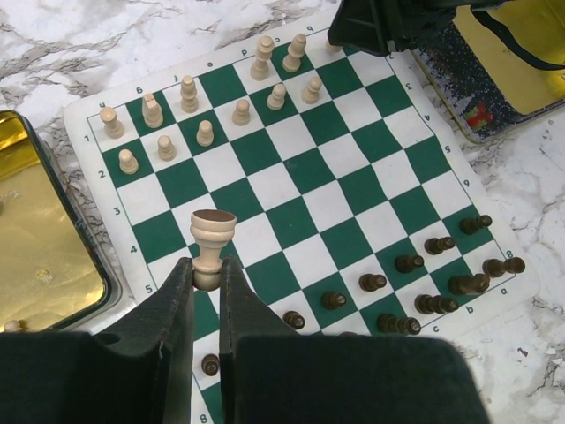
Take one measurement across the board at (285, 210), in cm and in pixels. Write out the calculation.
Real size: about 33.3 cm
Edges: (124, 274), (456, 144)
Size in pixels = sqrt((456 - 124)^2 + (274 - 144)^2) = 357 px
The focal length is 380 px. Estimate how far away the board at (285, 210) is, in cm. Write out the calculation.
Depth = focal length * real size / size in pixels = 380 * 33.3 / 357 = 35.4 cm
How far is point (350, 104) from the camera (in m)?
0.372
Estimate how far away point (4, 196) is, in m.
0.329
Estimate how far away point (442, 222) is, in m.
0.350
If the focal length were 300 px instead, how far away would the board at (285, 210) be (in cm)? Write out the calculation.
Depth = focal length * real size / size in pixels = 300 * 33.3 / 357 = 28.0 cm
